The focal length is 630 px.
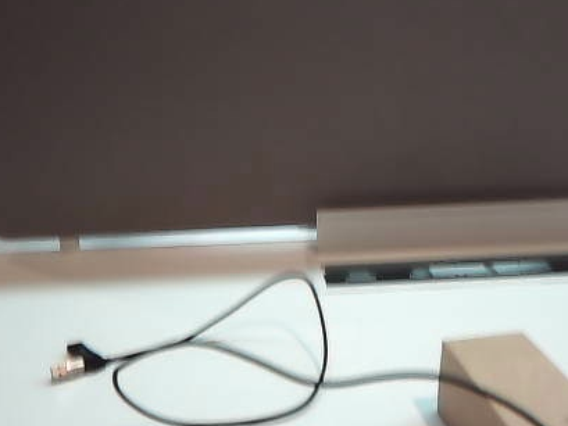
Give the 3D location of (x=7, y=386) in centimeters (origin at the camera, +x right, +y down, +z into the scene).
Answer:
(-24.2, 15.2, 54.9)

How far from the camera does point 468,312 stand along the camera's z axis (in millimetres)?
656

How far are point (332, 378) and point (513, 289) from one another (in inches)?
10.63

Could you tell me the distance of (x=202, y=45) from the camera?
2.407 feet

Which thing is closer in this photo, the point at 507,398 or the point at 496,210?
the point at 507,398

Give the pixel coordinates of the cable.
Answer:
(247, 367)

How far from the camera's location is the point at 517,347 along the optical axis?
0.469 m

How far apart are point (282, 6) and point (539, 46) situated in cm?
31.1

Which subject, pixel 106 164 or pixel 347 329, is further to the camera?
pixel 106 164

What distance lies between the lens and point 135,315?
663mm

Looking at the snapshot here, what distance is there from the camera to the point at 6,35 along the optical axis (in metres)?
0.714

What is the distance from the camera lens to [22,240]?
33.92 inches

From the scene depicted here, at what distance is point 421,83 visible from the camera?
0.771 metres

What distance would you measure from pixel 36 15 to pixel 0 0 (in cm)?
3.9

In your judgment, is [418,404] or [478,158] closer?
[418,404]

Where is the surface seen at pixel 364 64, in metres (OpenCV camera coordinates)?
(0.096, -0.176, 0.757)

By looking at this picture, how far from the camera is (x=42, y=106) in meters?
0.747

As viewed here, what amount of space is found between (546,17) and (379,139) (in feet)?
0.773
